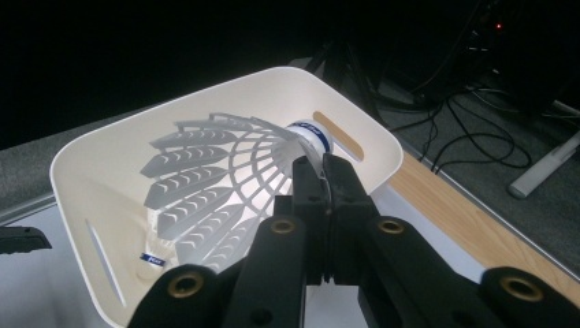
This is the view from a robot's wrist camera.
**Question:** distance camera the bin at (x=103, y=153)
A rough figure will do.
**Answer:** 26 cm.

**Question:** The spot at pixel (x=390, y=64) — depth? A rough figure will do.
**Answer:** 151 cm.

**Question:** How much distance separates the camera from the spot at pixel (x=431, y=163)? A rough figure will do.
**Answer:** 135 cm.

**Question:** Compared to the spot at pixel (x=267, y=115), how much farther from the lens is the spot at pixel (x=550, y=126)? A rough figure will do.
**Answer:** 120 cm.

